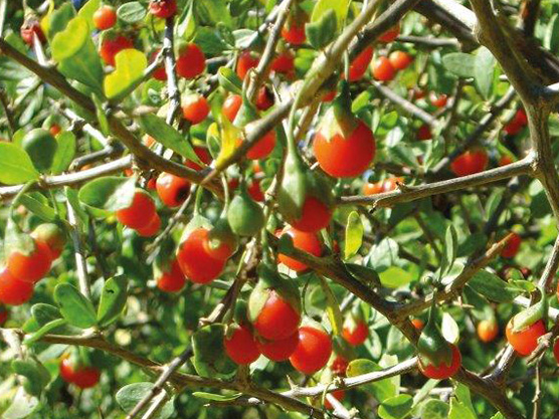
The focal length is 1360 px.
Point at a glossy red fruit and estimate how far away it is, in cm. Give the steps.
Pixel: (344, 150)
Opposite edges: (313, 153), (374, 147)
Apparent span = sqrt((374 - 313)**2 + (153 - 147)**2) = 61 px
True span ~ 1.0 cm
Depth = focal length * true span / apparent span = 1360 * 1.0 / 61 = 22.3 cm
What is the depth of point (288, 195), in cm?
20.4
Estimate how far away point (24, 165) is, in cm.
22.9
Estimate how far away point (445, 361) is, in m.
0.24
